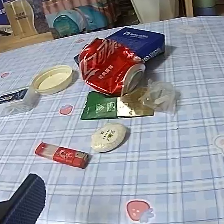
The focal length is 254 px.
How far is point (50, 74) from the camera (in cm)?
52.6
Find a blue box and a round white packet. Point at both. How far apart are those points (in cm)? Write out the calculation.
Blue box: pixel (139, 42), depth ≈ 49.0 cm
Round white packet: pixel (108, 137), depth ≈ 32.9 cm
Difference in the image plane ≈ 16.9 cm
Depth difference = 49.0 - 32.9 = 16.1 cm
Straight-line distance = √(difference in the image plane² + depth difference²) = √(16.9² + 16.1²) = 23.3 cm
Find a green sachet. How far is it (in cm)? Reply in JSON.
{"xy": [102, 106], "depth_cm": 38.1}
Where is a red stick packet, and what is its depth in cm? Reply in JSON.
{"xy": [62, 154], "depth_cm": 32.0}
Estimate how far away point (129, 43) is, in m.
0.494
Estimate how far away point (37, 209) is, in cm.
9.8
